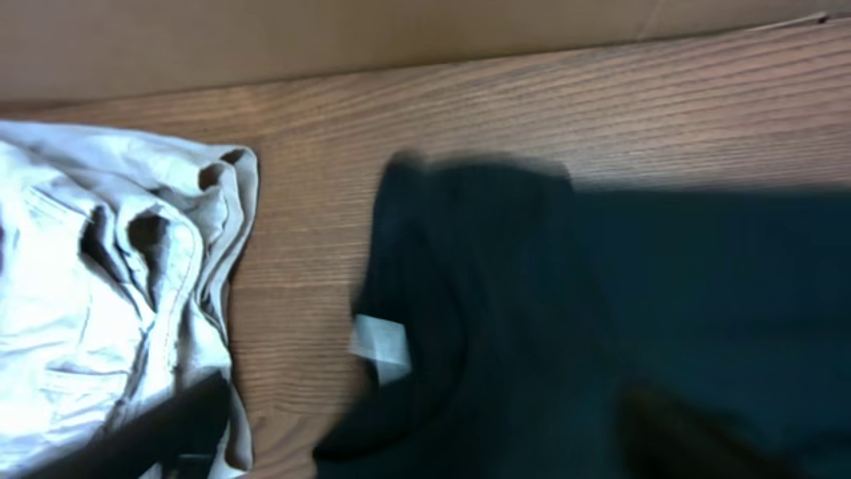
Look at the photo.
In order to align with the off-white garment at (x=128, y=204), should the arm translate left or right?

Left

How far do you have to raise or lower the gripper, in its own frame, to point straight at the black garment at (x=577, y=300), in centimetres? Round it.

Down: 9 centimetres

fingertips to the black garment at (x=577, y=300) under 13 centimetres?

No

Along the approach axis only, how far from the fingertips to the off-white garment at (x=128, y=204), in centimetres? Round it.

18 centimetres

